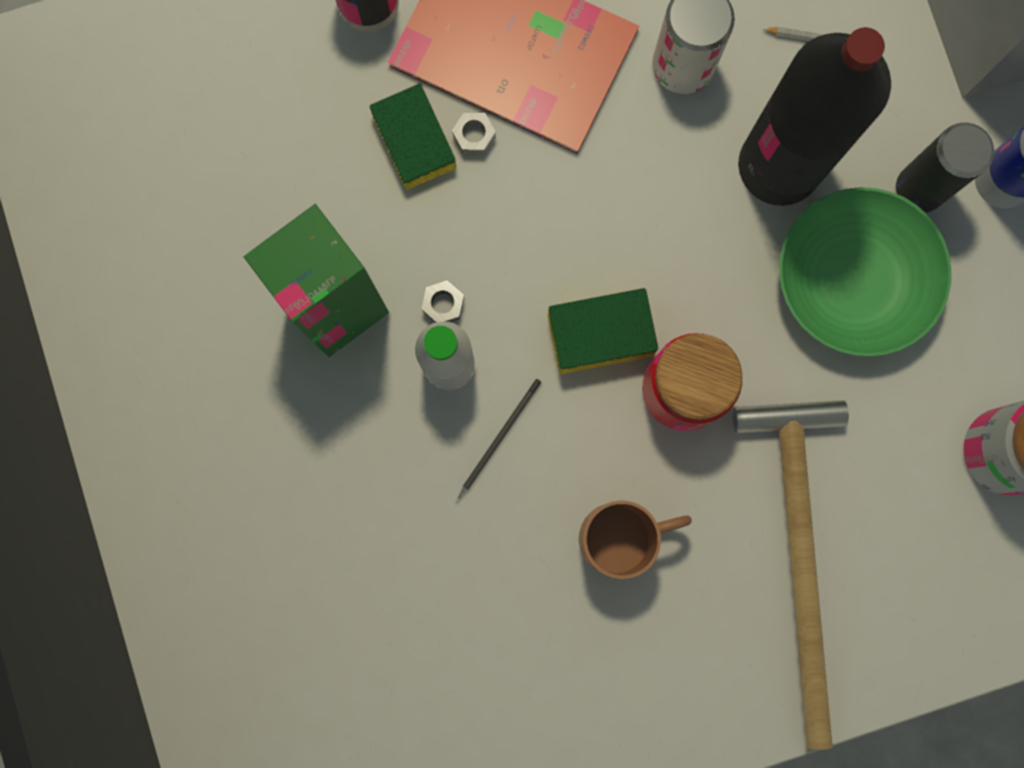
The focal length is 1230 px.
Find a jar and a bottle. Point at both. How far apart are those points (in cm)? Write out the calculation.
Jar: pixel (692, 382), depth ≈ 113.6 cm
Bottle: pixel (815, 115), depth ≈ 103.1 cm
Offset across the image ≈ 24.0 cm
Depth offset = 113.6 - 103.1 = 10.5 cm
Distance = √(offset across the image² + depth offset²) = √(24.0² + 10.5²) = 26.2 cm
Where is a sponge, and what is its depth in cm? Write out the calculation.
Pixel: (413, 136)
Edges: (394, 94), (432, 178)
Size in pixels = √((432 - 394)² + (178 - 94)²) = 92 px
Real size ≈ 9.5 cm
Distance = focal length × real size / size in pixels = 1230 × 9.5 / 92 = 127.0 cm
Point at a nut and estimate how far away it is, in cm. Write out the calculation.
Pixel: (437, 291)
Edges: (423, 302), (463, 302)
Size in pixels = 463 - 423 = 40 px
Real size ≈ 4.0 cm
Distance = focal length × real size / size in pixels = 1230 × 4.0 / 40 = 123.0 cm
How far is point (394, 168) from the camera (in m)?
1.273
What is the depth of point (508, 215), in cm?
126.7
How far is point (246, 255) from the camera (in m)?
1.046
